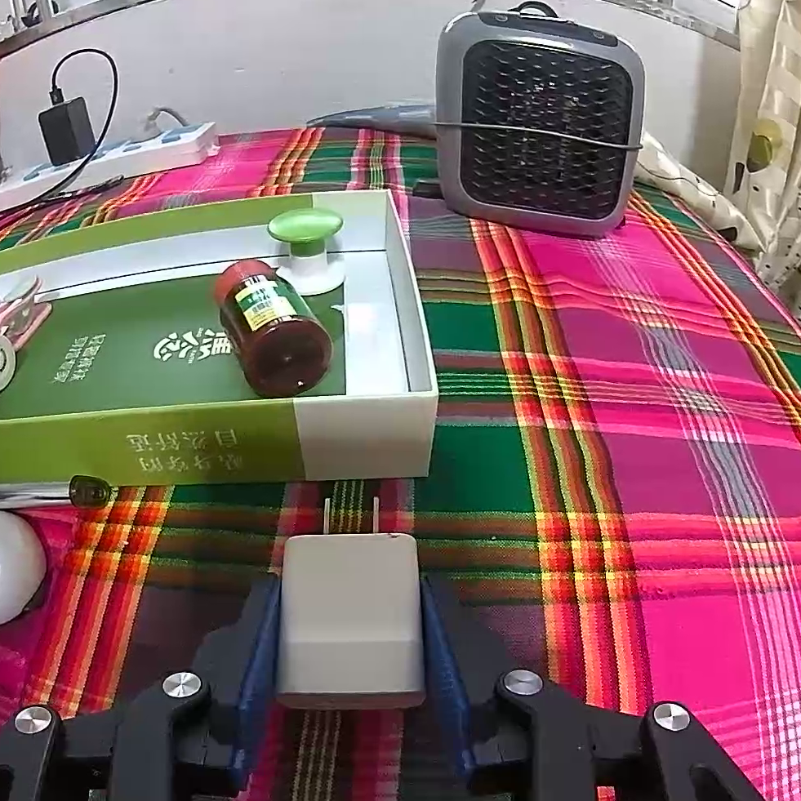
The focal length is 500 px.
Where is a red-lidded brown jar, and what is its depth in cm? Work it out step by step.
Pixel: (276, 327)
Edge pixels: (233, 343), (310, 309)
Apparent span = sqrt((310 - 233)^2 + (343 - 309)^2) = 84 px
Real span ≈ 2.8 cm
Distance from the camera = focal length * real span / apparent span = 500 * 2.8 / 84 = 16.7 cm
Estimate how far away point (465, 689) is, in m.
0.08
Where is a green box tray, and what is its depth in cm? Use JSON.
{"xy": [219, 450], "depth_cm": 14.0}
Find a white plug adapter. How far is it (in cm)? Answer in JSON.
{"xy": [352, 621], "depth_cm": 10.5}
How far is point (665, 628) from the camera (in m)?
0.12
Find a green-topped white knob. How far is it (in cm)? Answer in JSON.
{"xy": [307, 238], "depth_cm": 19.4}
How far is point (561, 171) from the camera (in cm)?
22.1
